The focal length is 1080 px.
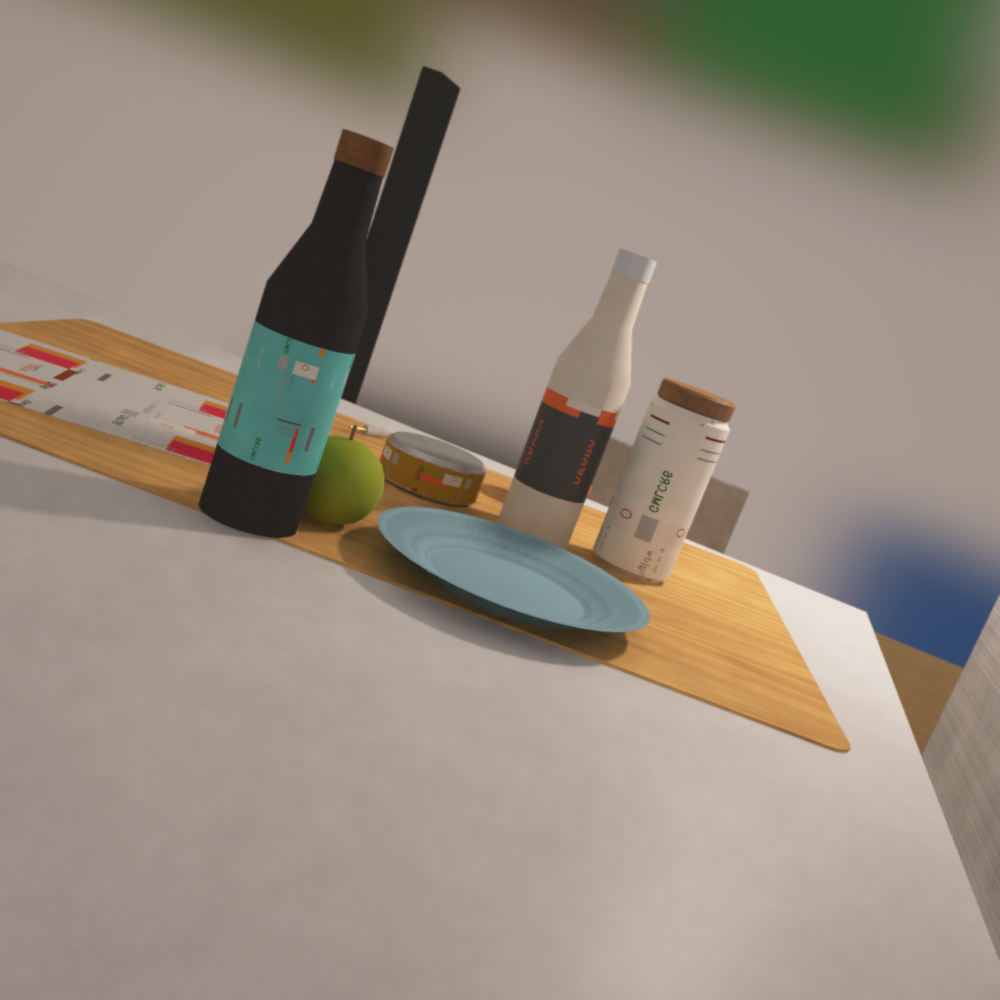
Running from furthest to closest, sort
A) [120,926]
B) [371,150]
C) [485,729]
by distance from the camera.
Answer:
1. [371,150]
2. [485,729]
3. [120,926]

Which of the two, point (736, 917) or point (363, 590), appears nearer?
point (736, 917)

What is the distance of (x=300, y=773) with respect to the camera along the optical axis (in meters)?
0.396

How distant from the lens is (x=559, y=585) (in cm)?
73.4

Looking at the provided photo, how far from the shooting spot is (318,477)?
66.8 cm

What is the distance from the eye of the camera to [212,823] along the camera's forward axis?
13.70 inches

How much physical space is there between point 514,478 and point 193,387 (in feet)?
0.993

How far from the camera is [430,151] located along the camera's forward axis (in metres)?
3.841

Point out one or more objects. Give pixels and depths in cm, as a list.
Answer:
- plate (512, 572): 72.4 cm

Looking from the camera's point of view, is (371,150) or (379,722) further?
(371,150)

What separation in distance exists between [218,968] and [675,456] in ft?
1.925

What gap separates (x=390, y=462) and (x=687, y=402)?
0.768 ft

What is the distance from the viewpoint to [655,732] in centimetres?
55.8

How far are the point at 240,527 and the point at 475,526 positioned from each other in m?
0.193

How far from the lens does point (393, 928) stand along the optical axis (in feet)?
1.081

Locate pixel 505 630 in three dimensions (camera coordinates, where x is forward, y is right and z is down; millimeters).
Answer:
(627, 3, 76)

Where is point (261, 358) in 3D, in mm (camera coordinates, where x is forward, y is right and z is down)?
(605, -133, -79)

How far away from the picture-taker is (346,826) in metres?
0.374
